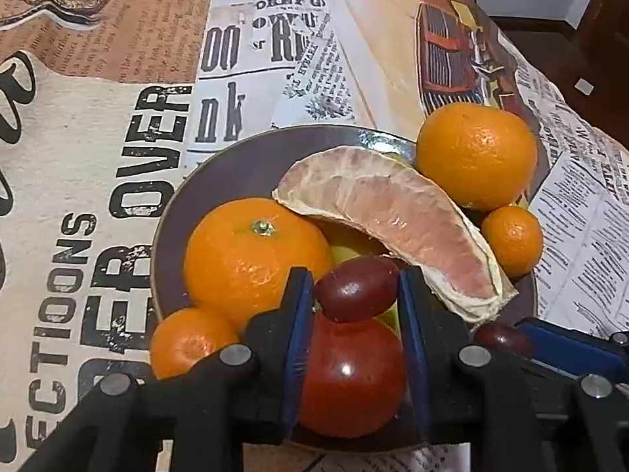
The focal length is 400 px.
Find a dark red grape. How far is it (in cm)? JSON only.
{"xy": [357, 289], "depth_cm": 11.3}
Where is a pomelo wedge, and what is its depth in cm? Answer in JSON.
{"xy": [392, 219], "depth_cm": 15.7}
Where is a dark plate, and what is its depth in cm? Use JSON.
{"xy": [222, 180], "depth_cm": 21.0}
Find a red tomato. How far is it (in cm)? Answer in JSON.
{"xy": [352, 376], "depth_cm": 11.8}
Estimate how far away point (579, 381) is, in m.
0.067
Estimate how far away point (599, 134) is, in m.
0.324
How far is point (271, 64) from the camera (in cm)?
29.9
